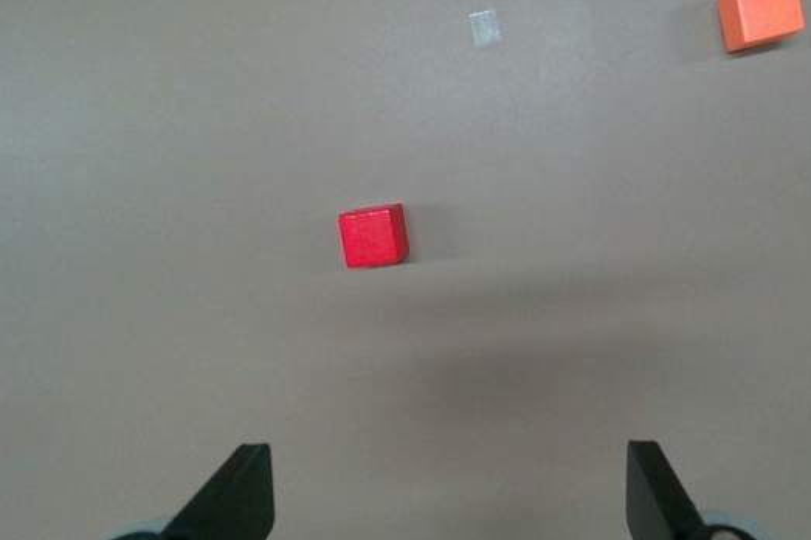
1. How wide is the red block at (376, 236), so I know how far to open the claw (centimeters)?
The width of the red block at (376, 236) is 5.6 cm.
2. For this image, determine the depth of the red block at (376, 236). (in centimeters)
The red block at (376, 236) sits 53.0 cm from the camera.
